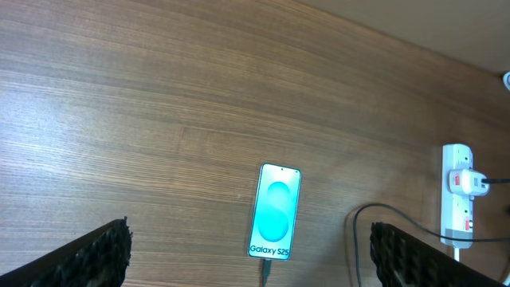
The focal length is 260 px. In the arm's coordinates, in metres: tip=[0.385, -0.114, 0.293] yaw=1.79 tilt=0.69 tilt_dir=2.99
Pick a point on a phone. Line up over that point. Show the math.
Phone: at (275, 210)
Where the gripper would land: (194, 201)
Error right in the image ~ 0.127 m
Error up in the image ~ -0.015 m
Image right, in the arm's axes = (cos(yaw), sin(yaw)) = (cos(1.79), sin(1.79)) = (-0.217, 0.976)
Image up, in the arm's axes = (-sin(yaw), cos(yaw)) = (-0.976, -0.217)
Move = error right * image right + error up * image up = 0.127 * (-0.217, 0.976) + (-0.015) * (-0.976, -0.217) = (-0.013, 0.127) m
Goal = tip + move = (0.385, -0.114) + (-0.013, 0.127) = (0.372, 0.013) m
Length of the move = sqrt((-0.013)**2 + 0.127**2) = 0.128 m
Lined up already (within 0.02 m)? 0.128 >= 0.02, so no
